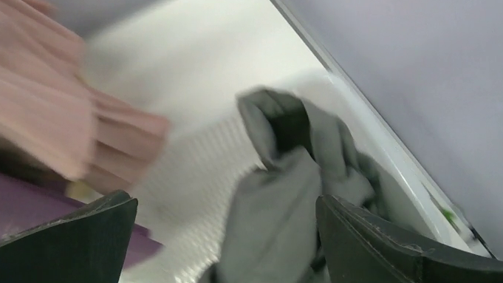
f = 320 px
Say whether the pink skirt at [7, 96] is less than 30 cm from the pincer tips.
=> yep
